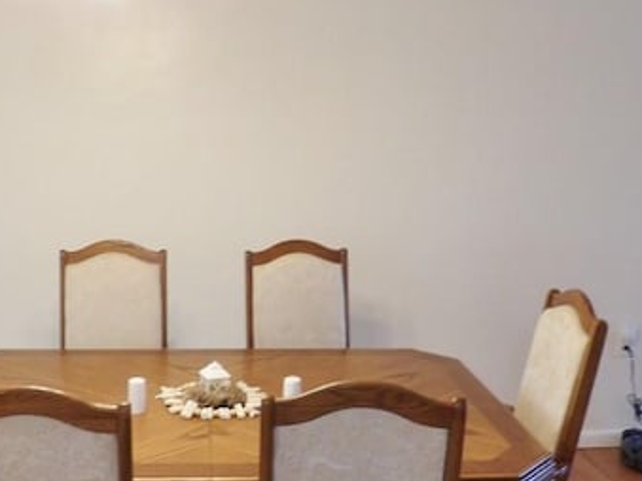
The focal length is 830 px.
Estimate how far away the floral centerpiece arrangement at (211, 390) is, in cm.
225.2
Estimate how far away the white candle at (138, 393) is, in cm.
224.2
